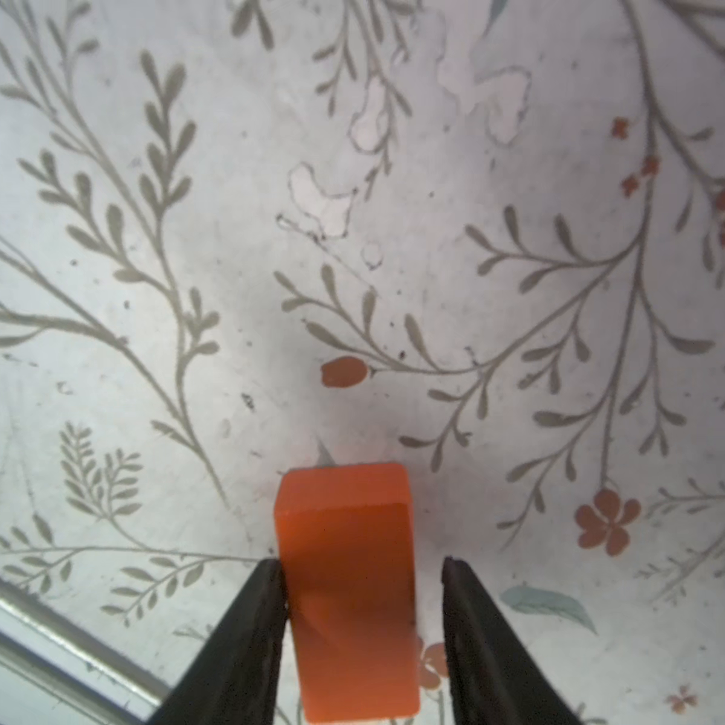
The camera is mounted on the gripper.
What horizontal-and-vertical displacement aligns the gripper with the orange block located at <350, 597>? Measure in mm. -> About 2 mm to the left and 0 mm down.
